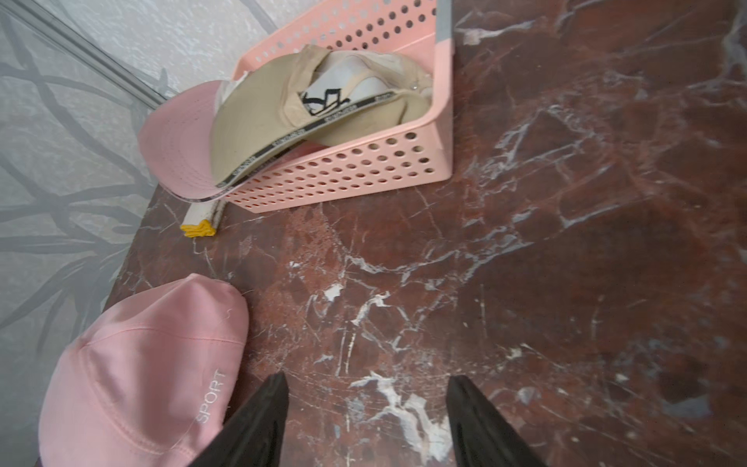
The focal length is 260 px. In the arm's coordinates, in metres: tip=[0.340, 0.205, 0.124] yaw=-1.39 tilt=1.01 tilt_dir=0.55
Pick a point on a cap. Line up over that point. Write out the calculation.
Cap: at (142, 363)
Going straight down, the gripper lands at: (448, 377)
Offset right in the image ≈ -0.235 m
Offset up in the image ≈ 0.007 m
Image right, in the arm's axes = (cos(yaw), sin(yaw)) = (cos(-1.39), sin(-1.39)) = (0.180, -0.984)
Image up, in the arm's axes = (-sin(yaw), cos(yaw)) = (0.984, 0.180)
Move = offset right × image right + offset up × image up = -0.235 × (0.180, -0.984) + 0.007 × (0.984, 0.180) = (-0.035, 0.232) m
New position = tip + move = (0.340, 0.205) + (-0.035, 0.232) = (0.305, 0.437) m
Length of the move = √((-0.035)² + 0.232²) = 0.235 m
Lined up to begin with (within 0.02 m)? 0.235 ≥ 0.02, so no
